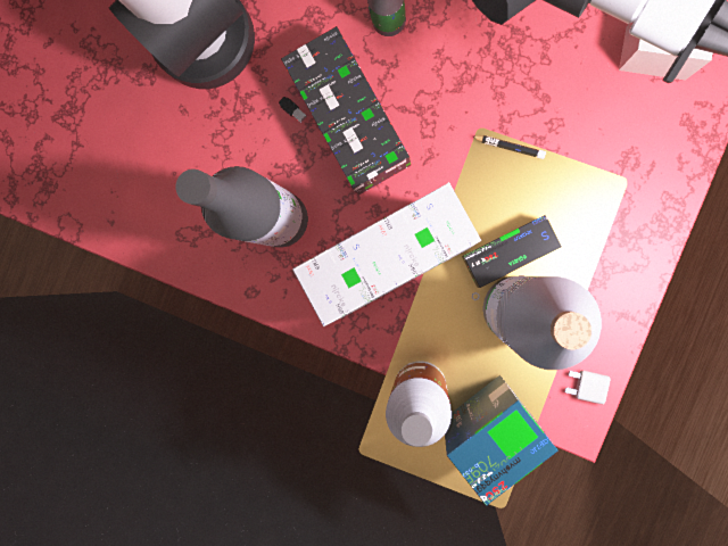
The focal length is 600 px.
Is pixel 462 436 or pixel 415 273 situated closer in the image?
pixel 415 273

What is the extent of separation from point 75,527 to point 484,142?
649mm

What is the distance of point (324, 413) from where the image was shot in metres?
1.40

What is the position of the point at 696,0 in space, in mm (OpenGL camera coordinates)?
(254, 208, -450)

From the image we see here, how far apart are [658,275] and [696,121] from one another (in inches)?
8.10

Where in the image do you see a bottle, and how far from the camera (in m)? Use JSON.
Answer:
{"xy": [245, 206], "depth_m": 0.595}

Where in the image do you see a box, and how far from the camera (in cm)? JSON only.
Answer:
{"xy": [512, 251], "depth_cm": 74.0}

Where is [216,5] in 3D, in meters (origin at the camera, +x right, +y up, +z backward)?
(-0.170, 0.309, -0.706)

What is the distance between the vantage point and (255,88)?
823mm

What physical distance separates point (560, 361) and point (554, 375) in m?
0.27

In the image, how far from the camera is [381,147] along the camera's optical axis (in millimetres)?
741

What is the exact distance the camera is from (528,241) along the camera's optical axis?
0.74m

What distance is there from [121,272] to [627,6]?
162.4cm

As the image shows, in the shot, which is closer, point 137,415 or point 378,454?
point 378,454

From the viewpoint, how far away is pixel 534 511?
1.66 metres

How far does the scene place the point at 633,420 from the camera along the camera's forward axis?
4.392 feet

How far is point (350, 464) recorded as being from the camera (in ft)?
3.73

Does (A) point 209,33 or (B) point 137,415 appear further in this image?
(B) point 137,415

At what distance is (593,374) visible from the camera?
2.488 feet
